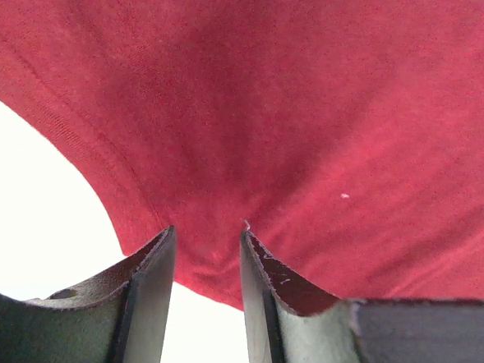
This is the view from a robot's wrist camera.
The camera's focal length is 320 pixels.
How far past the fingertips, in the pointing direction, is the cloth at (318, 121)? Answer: It's 43 millimetres.
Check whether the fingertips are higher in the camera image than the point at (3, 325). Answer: Yes.
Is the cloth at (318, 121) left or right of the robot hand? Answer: Going by the photo, right.
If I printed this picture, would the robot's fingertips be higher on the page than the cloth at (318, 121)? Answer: No.
